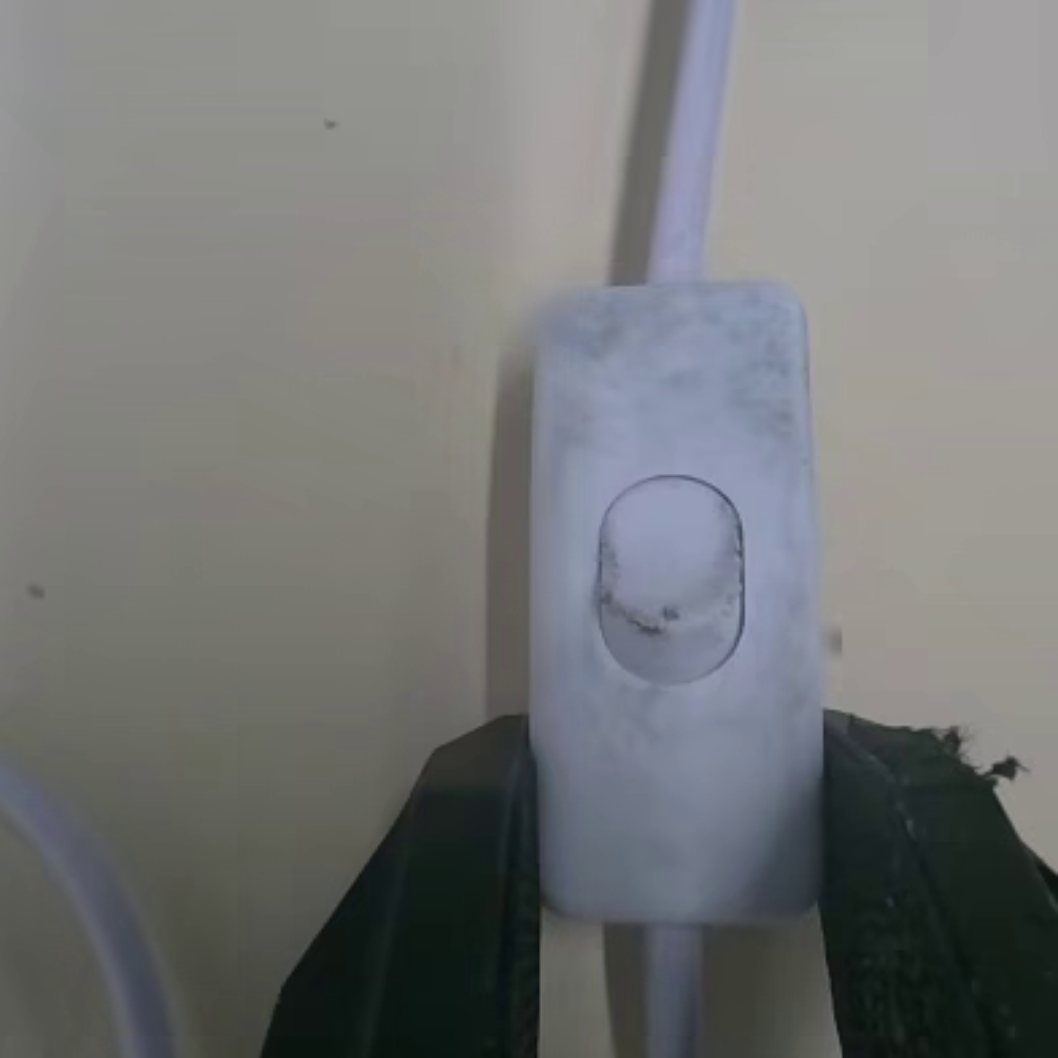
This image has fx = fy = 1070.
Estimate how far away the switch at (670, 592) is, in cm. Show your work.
Real size ~ 1.7 cm
Endpoints: (670, 476), (670, 684)
Apparent size = 684 - 476 = 208 px
Distance = focal length * real size / apparent size = 1070 * 1.7 / 208 = 8.7 cm
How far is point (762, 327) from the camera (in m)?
0.090
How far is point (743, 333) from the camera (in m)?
0.090
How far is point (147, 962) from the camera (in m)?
0.096
